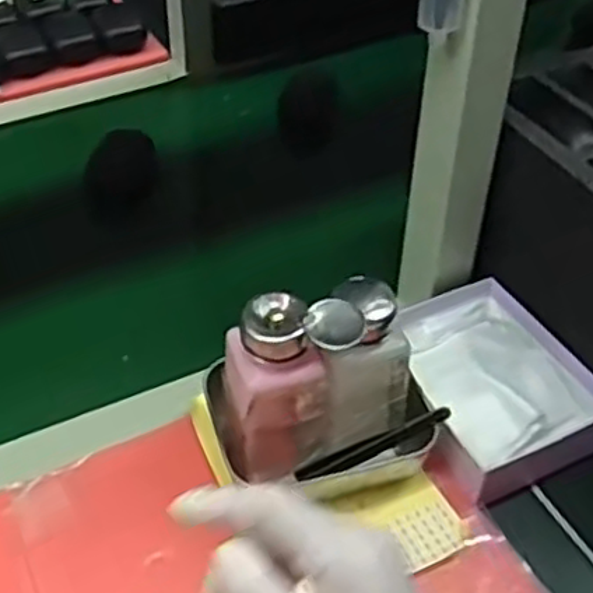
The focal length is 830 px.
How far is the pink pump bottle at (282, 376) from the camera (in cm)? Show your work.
Edge pixels: (266, 293), (284, 478)
Actual span ≈ 11.0 cm
Span in the image = √((284 - 266)² + (478 - 293)²) = 186 px
Distance = focal length · actual span / span in the image = 830 · 11.0 / 186 = 49.1 cm
